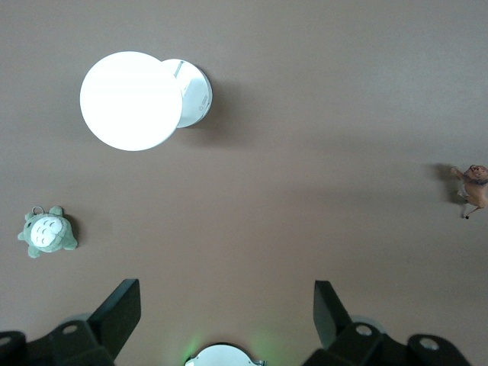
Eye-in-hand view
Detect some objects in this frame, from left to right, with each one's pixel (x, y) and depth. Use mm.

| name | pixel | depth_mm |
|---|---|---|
| green plush keychain | [50, 232] | 585 |
| white round lamp | [130, 101] | 344 |

